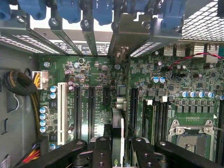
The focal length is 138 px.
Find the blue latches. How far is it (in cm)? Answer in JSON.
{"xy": [102, 10], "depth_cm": 7.8}
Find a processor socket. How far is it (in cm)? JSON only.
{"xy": [190, 134], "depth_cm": 21.2}
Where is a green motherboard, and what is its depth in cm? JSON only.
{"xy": [102, 75], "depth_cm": 19.9}
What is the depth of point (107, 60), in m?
0.199
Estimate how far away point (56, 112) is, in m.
0.197
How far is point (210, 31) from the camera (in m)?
0.138
